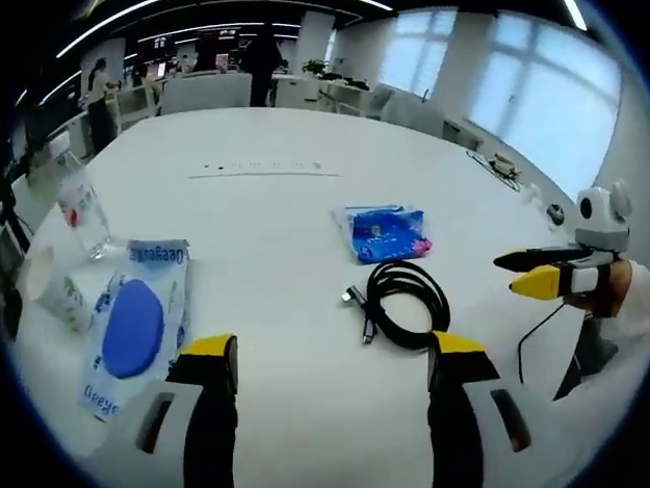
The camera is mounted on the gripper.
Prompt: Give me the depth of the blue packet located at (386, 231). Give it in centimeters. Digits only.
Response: 31.3

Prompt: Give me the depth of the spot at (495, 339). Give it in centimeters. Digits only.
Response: 21.5

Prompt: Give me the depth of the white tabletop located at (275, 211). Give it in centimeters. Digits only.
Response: 31.3

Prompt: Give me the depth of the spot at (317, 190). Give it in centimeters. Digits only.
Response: 37.2

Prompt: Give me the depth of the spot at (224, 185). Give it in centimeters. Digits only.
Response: 33.6

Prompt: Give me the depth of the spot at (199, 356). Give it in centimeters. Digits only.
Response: 7.7

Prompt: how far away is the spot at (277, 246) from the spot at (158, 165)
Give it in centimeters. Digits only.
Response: 35.8

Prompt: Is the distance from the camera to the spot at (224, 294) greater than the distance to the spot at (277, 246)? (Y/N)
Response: N

